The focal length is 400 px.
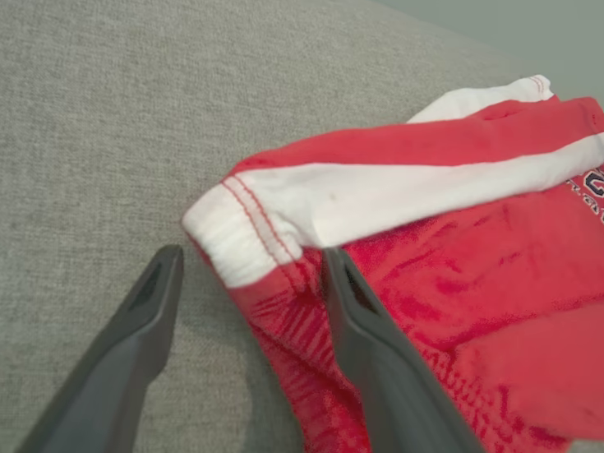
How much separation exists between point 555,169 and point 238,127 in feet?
0.547

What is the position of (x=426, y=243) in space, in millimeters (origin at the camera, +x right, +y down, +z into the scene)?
(45, 6, 155)

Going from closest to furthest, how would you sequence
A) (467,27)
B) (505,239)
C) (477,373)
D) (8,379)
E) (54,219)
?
1. (8,379)
2. (54,219)
3. (477,373)
4. (505,239)
5. (467,27)

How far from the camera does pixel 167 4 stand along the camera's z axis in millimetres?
177

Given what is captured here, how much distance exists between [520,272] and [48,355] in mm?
174

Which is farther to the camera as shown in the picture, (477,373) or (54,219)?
(477,373)

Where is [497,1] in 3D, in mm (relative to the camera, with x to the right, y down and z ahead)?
(298, -346, 663)

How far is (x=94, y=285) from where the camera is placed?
0.335 feet

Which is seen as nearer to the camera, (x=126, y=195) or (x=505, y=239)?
(x=126, y=195)

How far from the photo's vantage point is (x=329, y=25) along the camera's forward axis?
23.6cm

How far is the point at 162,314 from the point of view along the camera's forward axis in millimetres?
77

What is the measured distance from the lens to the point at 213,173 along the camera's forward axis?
139 mm

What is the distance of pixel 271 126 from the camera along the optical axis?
0.542 ft

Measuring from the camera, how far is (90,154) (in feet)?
0.394

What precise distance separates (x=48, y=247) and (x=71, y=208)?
0.046 feet

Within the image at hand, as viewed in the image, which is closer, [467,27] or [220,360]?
[220,360]

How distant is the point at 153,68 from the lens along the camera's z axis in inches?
5.95

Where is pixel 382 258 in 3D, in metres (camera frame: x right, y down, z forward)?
(0.027, 0.011, 0.141)

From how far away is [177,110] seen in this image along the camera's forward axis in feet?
0.479

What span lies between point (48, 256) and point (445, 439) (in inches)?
3.97

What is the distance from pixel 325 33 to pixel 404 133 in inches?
4.02

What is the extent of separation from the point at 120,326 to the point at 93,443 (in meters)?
0.022

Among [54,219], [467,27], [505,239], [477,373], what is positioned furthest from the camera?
[467,27]
